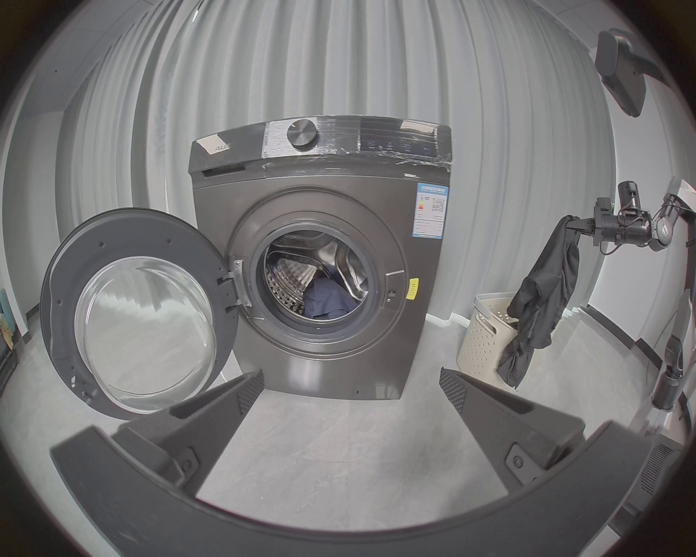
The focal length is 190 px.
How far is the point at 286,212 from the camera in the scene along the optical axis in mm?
380

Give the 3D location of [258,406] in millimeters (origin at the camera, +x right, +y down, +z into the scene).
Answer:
(-328, 477, 571)

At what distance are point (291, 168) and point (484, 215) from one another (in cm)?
101.1

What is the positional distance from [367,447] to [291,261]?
72.7cm

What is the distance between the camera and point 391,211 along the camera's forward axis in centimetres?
35.8

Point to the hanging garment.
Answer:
[539, 298]

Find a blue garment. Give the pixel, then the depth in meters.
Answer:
(326, 298), 0.611 meters

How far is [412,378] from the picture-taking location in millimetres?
722

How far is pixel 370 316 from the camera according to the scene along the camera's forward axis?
1.525 ft

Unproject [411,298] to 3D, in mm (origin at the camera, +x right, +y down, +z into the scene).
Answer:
(151, 51, 433)

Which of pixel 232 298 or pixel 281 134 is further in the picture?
pixel 232 298

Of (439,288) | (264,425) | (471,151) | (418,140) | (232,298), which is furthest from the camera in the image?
(439,288)

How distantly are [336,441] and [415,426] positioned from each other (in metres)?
0.275

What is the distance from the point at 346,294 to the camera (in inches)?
25.64

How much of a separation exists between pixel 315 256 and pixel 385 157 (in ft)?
1.533

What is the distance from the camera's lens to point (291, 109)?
2.191 ft

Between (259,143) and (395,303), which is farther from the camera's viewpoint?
(395,303)

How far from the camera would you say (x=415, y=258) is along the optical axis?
15.51 inches

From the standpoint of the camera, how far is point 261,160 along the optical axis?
31.9cm
